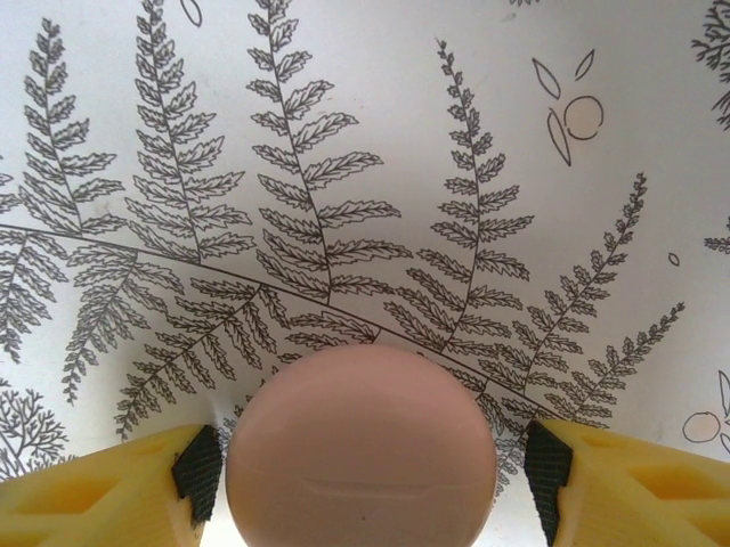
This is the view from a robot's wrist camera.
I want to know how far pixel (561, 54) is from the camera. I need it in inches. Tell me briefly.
Depth: 2.9 inches.
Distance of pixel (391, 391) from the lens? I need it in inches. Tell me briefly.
Close to 3.0 inches.
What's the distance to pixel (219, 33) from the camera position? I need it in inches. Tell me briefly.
Depth: 2.8 inches.
